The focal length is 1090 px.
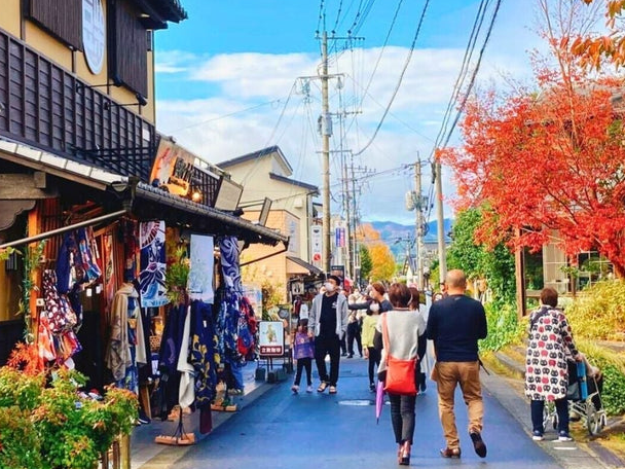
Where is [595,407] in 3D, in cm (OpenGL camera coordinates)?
(339, -207, -1305)

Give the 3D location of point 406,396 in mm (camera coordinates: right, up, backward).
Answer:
(988, -1693, -11452)

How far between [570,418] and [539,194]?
7680 mm

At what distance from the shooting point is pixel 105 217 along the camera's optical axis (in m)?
11.3

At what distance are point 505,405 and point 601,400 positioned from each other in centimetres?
407

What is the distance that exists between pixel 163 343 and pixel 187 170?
4393mm

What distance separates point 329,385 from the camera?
20.5m

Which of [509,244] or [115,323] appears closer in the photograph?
[115,323]

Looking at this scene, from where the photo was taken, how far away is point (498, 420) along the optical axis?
50.1 feet

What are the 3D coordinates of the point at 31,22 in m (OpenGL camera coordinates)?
(-3.66, 2.77, -14.11)

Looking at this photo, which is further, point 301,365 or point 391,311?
point 301,365

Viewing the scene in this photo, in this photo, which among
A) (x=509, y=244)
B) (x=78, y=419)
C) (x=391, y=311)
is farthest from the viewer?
(x=509, y=244)

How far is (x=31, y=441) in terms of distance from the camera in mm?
8785

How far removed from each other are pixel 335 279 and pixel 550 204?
4.38 meters

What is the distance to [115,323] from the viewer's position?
43.6 feet

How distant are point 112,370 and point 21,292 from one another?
1.50 meters

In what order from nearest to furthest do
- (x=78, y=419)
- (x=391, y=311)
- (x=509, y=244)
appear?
(x=78, y=419) → (x=391, y=311) → (x=509, y=244)

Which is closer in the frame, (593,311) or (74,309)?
(74,309)

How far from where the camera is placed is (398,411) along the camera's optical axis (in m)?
11.6

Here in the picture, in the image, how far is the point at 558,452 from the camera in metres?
12.1

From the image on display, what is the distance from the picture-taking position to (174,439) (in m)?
13.3

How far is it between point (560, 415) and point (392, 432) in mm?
2339

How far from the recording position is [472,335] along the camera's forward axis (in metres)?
11.4
